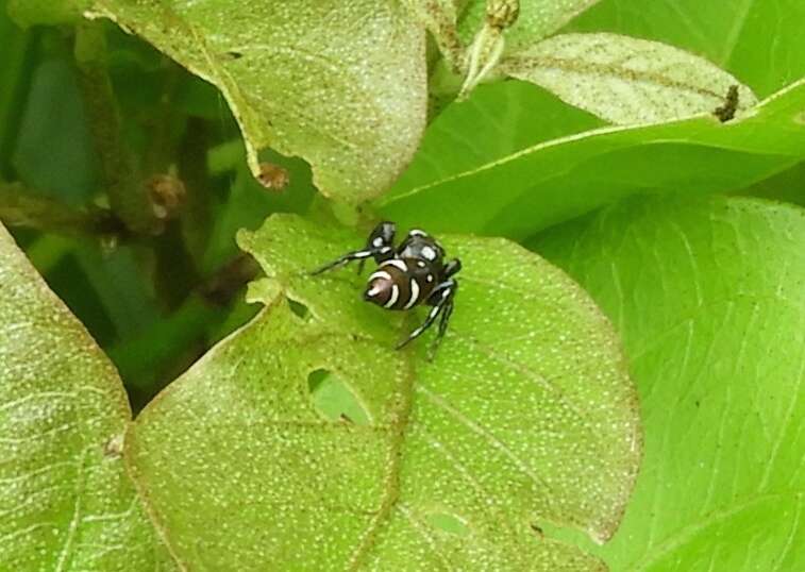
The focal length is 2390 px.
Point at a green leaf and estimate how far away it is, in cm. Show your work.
Location: (413, 429)
Opposite edges: (128, 441), (634, 403)
Span in the image = √((634 - 128)² + (441 - 403)²) = 507 px
Real span ≈ 3.4 cm
Depth = focal length × real span / span in the image = 2390 × 3.4 / 507 = 16.0 cm
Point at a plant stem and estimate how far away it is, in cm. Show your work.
Location: (111, 135)
Opposite edges: (81, 24), (140, 233)
Span in the image = √((140 - 81)² + (233 - 24)²) = 217 px
Real span ≈ 1.7 cm
Depth = focal length × real span / span in the image = 2390 × 1.7 / 217 = 18.7 cm
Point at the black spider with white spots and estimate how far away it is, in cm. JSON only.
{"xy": [407, 275], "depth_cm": 17.1}
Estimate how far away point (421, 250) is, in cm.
17.3
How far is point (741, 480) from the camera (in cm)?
17.5
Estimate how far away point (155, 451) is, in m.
0.149
